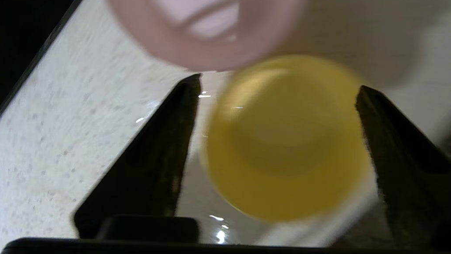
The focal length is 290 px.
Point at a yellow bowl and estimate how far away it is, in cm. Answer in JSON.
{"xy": [287, 156], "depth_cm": 24.1}
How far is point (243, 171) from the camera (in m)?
0.228
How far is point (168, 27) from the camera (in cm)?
21.4
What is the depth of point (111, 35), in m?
0.213
